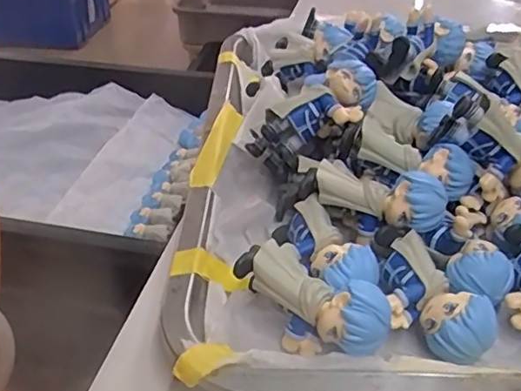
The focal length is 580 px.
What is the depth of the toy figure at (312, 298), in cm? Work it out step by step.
Edges: (233, 266), (388, 338)
Real span ≈ 6.6 cm
Span in the image = √((388 - 233)² + (338 - 266)²) = 171 px
Depth = focal length · real span / span in the image = 580 · 6.6 / 171 = 22.4 cm
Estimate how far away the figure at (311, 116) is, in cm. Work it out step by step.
Edges: (253, 156), (373, 71)
Real span ≈ 7.4 cm
Span in the image = √((373 - 253)² + (156 - 71)²) = 147 px
Depth = focal length · real span / span in the image = 580 · 7.4 / 147 = 29.2 cm
